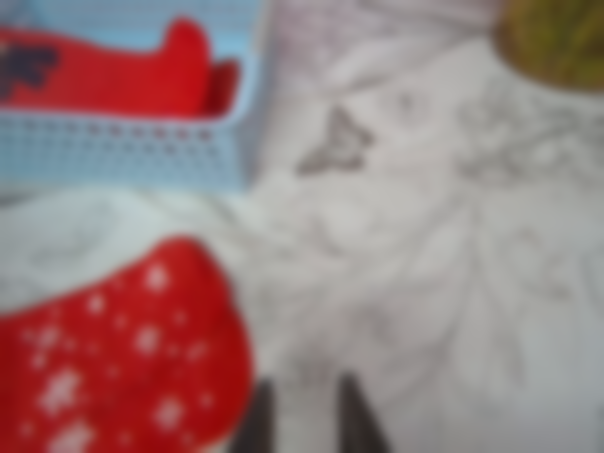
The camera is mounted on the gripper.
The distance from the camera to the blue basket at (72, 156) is 0.225 m.
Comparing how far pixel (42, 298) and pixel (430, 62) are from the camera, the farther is pixel (430, 62).
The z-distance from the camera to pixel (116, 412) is 0.180 m.
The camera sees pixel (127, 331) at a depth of 0.199 m.
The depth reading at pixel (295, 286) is 0.216 m.
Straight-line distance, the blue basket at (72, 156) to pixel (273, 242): 0.162 m.
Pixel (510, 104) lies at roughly 0.293 m from the camera.
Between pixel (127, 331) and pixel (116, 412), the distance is 0.044 m.
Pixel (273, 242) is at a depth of 0.233 m.
